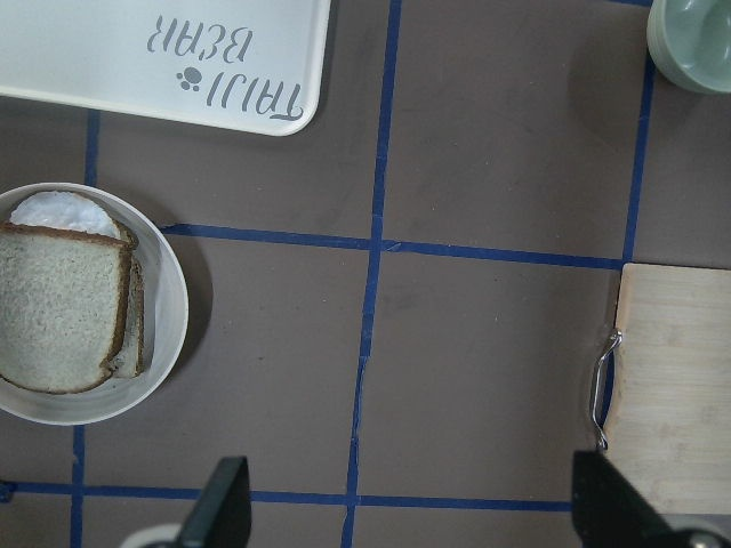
Relative to my fingers, the plate at [171, 308] is on my left.
Along where the gripper points, the separation between its tips and the plate at [171, 308] is 29 cm.
